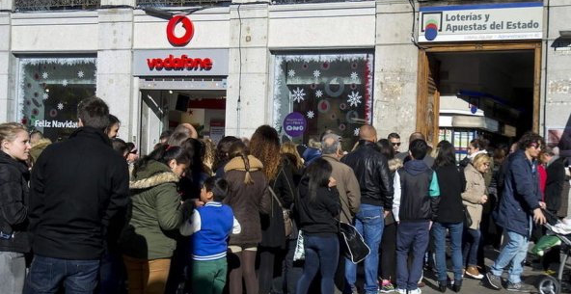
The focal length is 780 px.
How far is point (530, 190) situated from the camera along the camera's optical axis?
9935mm

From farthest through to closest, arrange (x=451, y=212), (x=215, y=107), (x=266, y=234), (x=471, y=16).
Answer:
(x=215, y=107) → (x=471, y=16) → (x=451, y=212) → (x=266, y=234)

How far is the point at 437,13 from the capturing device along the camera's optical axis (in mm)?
15148

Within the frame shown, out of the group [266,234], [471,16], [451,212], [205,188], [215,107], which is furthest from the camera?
[215,107]

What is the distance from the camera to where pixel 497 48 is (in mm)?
14766

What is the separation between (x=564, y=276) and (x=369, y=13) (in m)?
7.21

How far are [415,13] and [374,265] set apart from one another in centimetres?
721

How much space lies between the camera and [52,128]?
1847 cm

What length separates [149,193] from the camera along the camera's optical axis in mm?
6759

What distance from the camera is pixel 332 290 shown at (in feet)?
27.1

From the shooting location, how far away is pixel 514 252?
10165mm

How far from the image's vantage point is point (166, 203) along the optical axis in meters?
6.70

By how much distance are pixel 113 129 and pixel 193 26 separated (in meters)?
8.73

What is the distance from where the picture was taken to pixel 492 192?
12.8m

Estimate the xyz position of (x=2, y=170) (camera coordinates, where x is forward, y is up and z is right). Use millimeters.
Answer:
(6204, -185, -2257)

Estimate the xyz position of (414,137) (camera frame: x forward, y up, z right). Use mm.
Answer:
(10770, 134, 1784)

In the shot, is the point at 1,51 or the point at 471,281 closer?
the point at 471,281

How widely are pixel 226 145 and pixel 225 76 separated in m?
7.76

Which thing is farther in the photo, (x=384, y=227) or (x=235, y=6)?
(x=235, y=6)

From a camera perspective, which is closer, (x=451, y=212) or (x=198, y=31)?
(x=451, y=212)

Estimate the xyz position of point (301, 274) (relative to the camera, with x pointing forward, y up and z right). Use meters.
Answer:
(9.10, -1.49, 0.19)

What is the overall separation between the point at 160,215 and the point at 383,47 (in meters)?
9.71

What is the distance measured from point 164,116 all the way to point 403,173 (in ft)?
30.9
